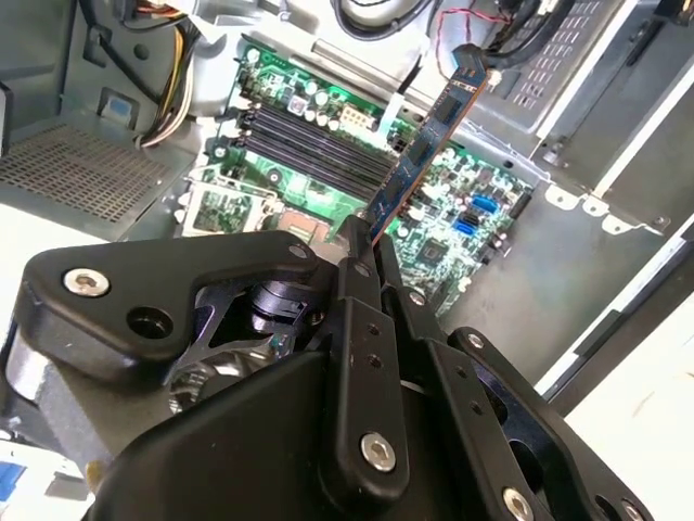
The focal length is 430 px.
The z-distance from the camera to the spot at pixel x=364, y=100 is 30.6 centimeters.
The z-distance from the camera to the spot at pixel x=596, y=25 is 18.3 centimeters.
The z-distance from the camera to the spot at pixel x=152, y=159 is 29.2 centimeters.
